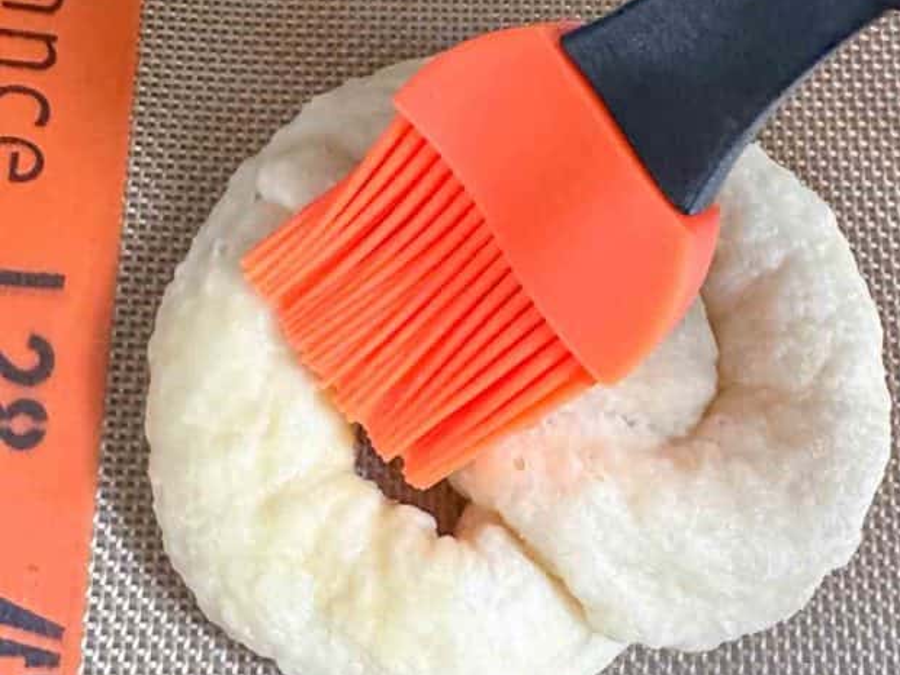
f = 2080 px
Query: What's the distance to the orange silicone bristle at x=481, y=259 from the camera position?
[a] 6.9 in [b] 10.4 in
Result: b
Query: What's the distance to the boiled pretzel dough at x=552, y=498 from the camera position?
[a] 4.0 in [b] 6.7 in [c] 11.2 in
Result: c
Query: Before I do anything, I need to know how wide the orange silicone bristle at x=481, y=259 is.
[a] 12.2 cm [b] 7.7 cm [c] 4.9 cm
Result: c
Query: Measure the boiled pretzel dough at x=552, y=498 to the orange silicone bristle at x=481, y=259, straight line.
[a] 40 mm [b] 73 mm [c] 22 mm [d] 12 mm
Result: a
